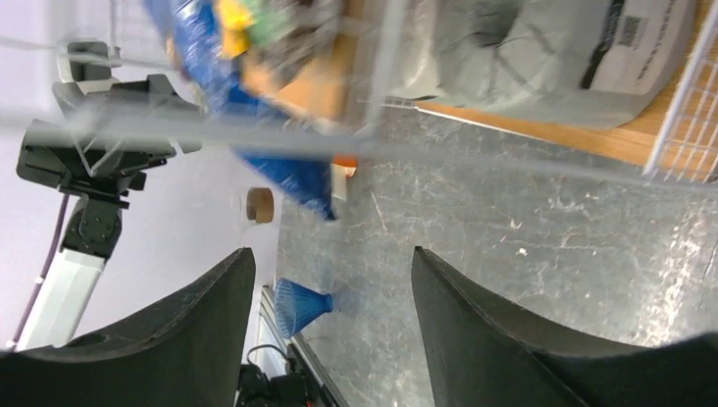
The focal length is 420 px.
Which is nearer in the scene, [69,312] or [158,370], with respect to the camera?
[158,370]

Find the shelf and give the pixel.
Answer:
(375, 147)

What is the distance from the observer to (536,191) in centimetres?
36.0

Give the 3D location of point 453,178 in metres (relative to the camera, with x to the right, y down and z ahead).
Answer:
(0.098, -0.026, 0.445)

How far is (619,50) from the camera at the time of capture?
22.6 centimetres

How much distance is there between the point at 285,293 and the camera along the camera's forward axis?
0.662 meters

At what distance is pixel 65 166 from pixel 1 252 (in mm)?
446

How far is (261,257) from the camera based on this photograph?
3.293ft

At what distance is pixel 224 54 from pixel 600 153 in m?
0.260

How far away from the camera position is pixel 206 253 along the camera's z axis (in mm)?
934

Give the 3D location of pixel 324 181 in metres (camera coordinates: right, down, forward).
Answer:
(-0.023, -0.014, 0.278)

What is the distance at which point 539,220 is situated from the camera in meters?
0.357

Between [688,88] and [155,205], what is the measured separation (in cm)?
86.2

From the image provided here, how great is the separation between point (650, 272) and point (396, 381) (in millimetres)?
340

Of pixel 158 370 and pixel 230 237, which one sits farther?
pixel 230 237

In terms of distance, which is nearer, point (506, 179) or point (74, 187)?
point (506, 179)

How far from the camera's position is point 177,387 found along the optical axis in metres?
0.075

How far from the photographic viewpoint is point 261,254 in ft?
3.284
